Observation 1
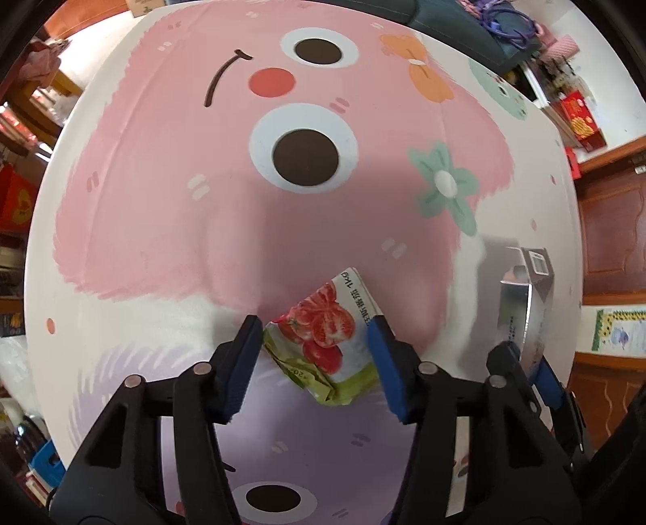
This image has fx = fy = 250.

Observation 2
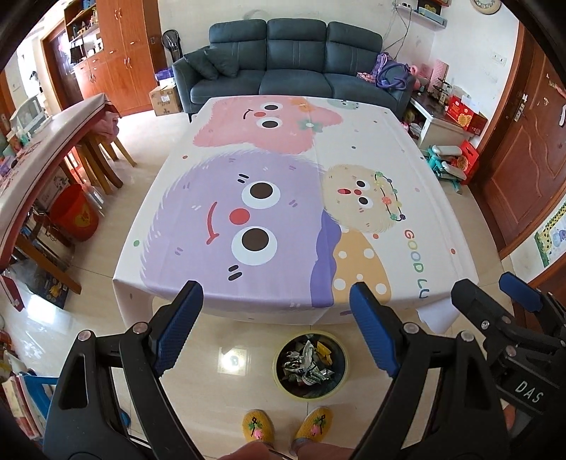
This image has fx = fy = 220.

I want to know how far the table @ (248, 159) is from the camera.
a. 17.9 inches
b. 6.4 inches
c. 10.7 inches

a

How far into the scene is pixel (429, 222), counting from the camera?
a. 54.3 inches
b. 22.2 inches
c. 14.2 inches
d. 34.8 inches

c

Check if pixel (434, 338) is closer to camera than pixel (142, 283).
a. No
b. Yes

b

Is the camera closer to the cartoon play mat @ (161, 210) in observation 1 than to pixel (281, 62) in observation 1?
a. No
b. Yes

b

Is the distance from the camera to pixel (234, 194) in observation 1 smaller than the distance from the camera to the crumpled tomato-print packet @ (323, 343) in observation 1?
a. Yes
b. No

b

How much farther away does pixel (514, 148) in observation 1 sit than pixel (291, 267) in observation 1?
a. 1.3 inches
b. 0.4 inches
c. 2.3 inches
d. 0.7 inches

c

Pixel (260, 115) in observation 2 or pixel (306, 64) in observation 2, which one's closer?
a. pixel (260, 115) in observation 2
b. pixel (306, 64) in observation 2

a

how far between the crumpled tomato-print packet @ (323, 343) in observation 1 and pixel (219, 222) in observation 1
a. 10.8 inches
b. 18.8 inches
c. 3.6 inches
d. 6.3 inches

c

